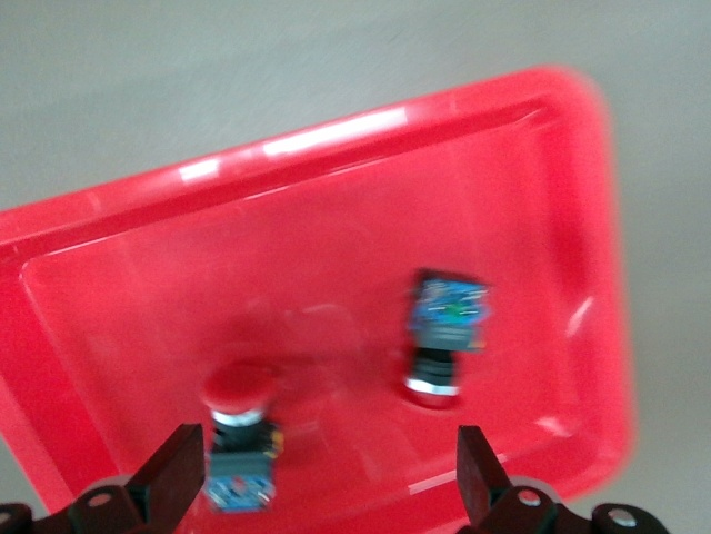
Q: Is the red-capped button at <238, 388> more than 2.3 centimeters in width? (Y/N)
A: Y
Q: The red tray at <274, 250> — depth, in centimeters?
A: 23.4 centimeters
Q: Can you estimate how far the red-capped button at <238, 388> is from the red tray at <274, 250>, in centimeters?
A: 7.7 centimeters
